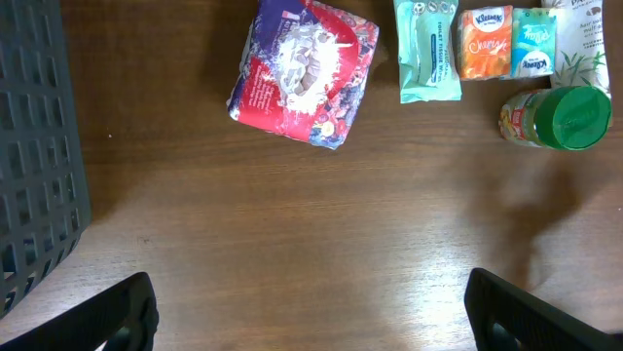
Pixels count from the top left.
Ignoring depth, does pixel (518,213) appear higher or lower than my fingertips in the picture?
In the picture, pixel (518,213) appears higher than the fingertips.
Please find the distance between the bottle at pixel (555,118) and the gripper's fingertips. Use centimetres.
It's 34.7 centimetres.
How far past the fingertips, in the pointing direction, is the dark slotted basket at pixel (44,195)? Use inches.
Roughly 6.8 inches ahead of the tips.
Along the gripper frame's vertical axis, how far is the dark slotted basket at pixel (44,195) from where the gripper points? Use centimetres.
Move 6.6 centimetres down.
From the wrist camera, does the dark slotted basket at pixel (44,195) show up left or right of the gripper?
I'd say left.
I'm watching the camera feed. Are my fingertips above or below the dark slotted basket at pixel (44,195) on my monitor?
The fingertips appear below the dark slotted basket at pixel (44,195) in the photo.
